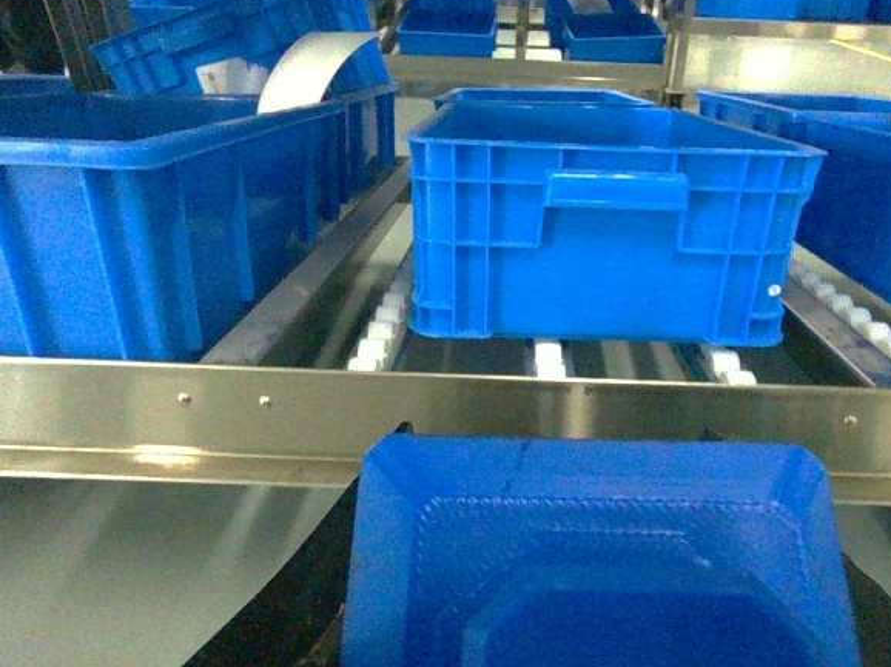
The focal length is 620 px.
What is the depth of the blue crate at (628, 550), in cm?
6.4
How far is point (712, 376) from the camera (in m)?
0.506
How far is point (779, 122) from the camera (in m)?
0.867
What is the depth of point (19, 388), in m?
0.423
